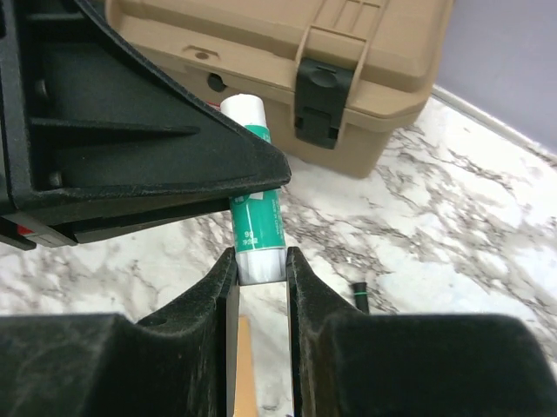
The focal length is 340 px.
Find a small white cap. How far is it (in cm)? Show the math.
Pixel: (264, 265)
Edges: (260, 249), (264, 282)
Size in pixels = √((264 - 260)² + (282 - 249)²) = 33 px
True size ≈ 1.2 cm
Distance = focal length × true size / size in pixels = 340 × 1.2 / 33 = 12.4 cm
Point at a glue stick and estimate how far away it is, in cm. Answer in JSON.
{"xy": [259, 245], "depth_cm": 12.5}
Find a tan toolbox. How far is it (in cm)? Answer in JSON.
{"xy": [341, 71], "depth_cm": 30.3}
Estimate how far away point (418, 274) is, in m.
0.43
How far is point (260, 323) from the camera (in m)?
0.41
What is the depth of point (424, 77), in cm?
30.0
